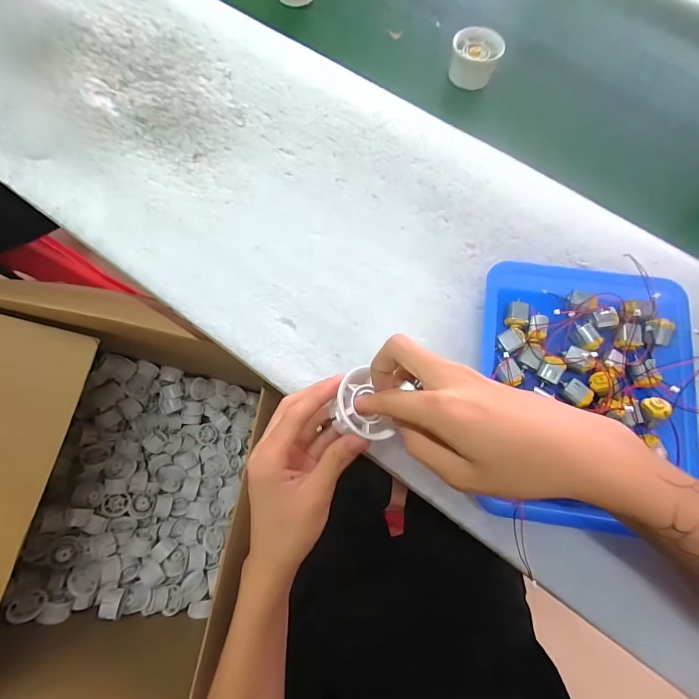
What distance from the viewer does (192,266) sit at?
36.5cm

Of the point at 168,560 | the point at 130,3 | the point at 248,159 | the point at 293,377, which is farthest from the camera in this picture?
the point at 168,560

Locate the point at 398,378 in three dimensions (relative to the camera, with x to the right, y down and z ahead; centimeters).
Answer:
(3.8, 2.3, 27.2)

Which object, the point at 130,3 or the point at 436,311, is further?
the point at 130,3

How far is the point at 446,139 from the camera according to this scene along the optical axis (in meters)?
0.387

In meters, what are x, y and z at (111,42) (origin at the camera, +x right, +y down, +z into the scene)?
(-0.277, -0.358, 0.412)

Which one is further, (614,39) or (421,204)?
(614,39)

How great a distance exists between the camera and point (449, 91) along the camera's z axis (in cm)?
44.0

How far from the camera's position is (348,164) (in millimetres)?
381

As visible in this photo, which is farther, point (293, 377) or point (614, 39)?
point (614, 39)

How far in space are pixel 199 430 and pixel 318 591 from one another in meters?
0.641

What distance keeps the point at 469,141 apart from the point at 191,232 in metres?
0.317

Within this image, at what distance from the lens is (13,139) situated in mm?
401

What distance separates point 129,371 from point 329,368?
2.303 ft

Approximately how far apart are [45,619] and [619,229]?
1.123 meters

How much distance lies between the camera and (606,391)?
11.54 inches

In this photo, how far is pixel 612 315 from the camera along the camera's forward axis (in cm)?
31.5

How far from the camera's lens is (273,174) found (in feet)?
1.254

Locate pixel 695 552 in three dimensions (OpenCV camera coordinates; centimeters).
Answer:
(19.1, 11.2, 19.5)

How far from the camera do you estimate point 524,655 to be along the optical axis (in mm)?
373

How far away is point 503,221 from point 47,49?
1.795ft

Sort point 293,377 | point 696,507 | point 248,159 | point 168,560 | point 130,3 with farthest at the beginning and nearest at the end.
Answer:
1. point 168,560
2. point 130,3
3. point 248,159
4. point 293,377
5. point 696,507

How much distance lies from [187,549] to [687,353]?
97.1 centimetres
